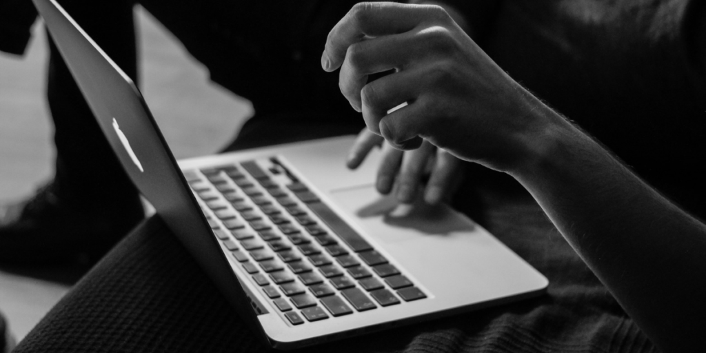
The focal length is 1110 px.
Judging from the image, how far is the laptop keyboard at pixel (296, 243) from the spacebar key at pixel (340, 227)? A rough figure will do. approximately 5 cm
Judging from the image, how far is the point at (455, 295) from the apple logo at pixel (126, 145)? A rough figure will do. approximately 30 cm
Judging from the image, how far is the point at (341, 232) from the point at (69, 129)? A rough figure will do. approximately 57 cm
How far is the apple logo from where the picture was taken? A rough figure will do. approximately 94 cm
